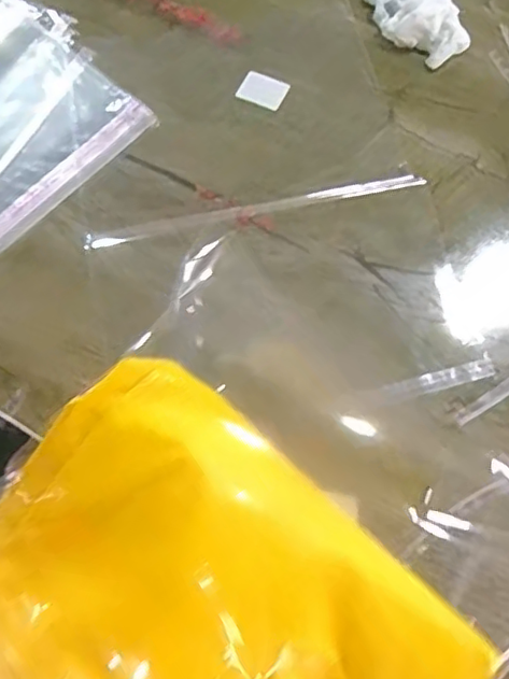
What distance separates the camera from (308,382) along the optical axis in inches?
16.84

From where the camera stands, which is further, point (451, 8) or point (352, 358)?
point (451, 8)

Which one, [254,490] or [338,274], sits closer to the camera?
[254,490]

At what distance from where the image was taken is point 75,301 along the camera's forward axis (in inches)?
18.76

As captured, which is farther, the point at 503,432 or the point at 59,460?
the point at 503,432

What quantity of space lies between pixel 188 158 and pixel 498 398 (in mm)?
300

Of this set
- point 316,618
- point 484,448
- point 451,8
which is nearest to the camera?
point 316,618

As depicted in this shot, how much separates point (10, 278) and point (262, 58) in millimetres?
289

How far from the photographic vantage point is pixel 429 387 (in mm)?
440

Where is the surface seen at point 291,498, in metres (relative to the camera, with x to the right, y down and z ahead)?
(0.016, 0.067, 0.276)

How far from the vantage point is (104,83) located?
54.4 centimetres

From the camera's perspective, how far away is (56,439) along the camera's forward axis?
295 mm

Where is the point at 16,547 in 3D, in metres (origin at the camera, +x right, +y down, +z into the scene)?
(-0.106, 0.092, 0.293)

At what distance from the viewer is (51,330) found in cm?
46.9

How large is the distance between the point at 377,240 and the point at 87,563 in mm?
311

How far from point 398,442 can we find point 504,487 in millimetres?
71

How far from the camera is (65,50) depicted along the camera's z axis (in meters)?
0.553

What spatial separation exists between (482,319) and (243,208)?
0.644 ft

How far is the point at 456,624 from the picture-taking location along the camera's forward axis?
0.272 m

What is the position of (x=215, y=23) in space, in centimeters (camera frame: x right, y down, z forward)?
(-3.6, -29.1, 56.7)

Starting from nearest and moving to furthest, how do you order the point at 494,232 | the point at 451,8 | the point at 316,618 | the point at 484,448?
the point at 316,618 → the point at 484,448 → the point at 494,232 → the point at 451,8

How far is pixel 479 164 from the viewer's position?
1.644 ft

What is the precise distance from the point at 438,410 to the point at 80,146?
347 mm
